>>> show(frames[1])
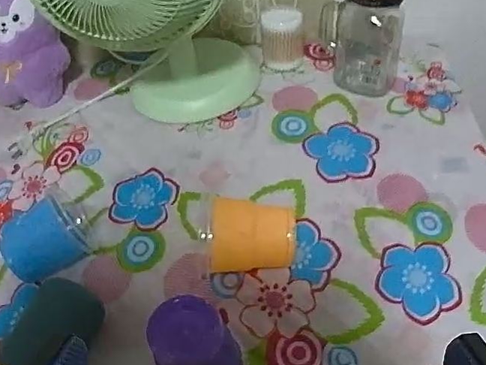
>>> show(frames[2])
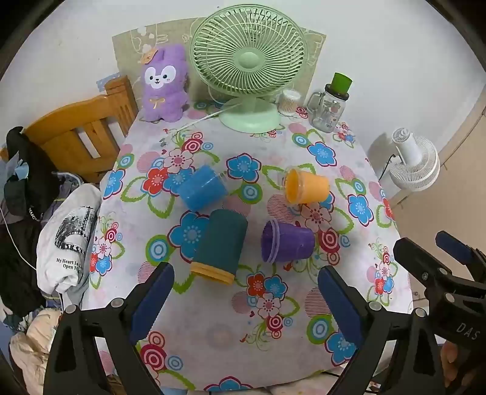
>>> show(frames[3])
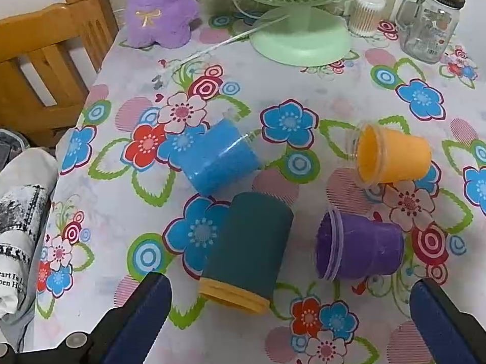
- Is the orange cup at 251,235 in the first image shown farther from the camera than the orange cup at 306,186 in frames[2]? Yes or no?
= yes
